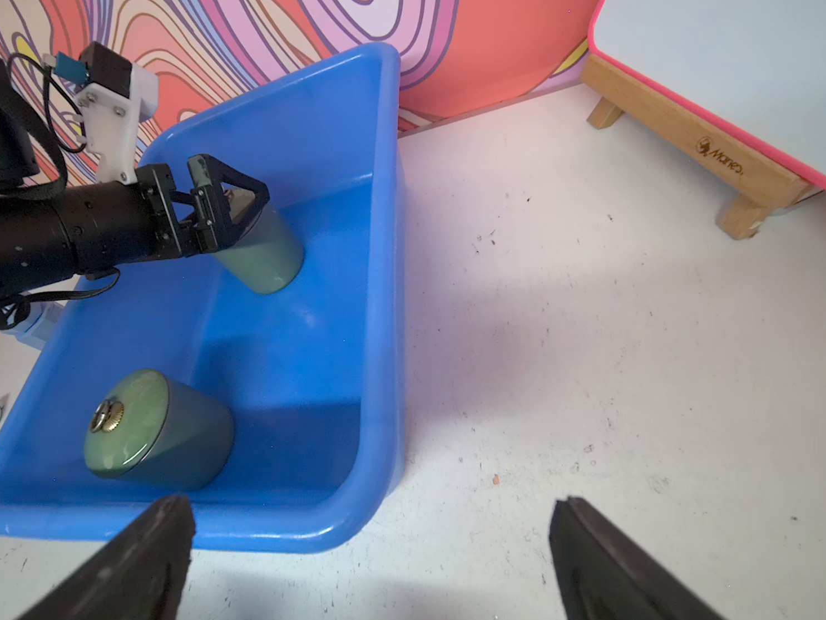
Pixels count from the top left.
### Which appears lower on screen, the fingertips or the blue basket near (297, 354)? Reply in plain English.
In the image, the fingertips appear lower than the blue basket near (297, 354).

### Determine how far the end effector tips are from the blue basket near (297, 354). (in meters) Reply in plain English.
roughly 0.29m

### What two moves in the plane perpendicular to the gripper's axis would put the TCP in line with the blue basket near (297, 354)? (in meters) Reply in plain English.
The gripper should go 0.08m to the left and 0.12m down.

